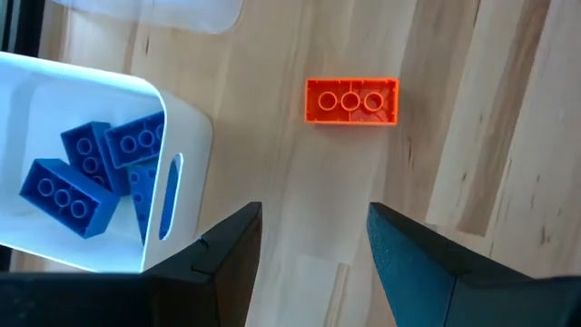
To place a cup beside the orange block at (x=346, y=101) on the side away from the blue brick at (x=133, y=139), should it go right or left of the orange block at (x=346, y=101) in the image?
right
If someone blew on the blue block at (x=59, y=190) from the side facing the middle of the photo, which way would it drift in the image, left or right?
left
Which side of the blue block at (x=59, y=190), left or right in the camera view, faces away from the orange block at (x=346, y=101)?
left
